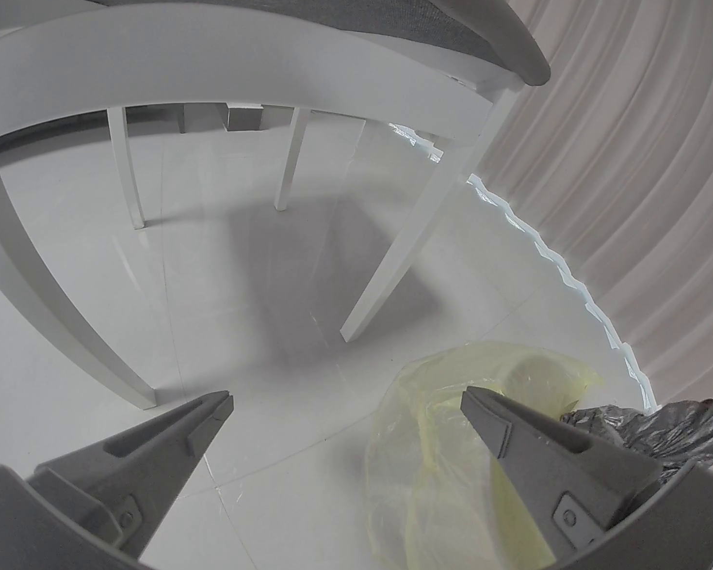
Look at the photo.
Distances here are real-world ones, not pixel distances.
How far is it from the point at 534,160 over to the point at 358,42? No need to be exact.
1.44 meters.

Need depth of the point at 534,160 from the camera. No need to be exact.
1.05 meters.

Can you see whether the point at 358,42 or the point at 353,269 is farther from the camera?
The point at 353,269.

